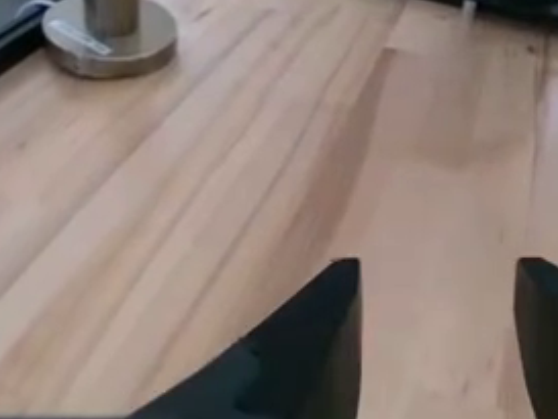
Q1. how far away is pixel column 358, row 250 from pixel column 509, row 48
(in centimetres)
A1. 30.6 cm

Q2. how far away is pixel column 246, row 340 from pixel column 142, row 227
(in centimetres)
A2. 32.6 cm

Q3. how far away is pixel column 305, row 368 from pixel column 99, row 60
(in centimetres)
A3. 46.7 cm

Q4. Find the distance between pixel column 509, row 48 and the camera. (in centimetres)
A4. 57.9 cm

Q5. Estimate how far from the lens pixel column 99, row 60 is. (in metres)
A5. 0.501 m

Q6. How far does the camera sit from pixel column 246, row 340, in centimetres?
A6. 7.8 cm

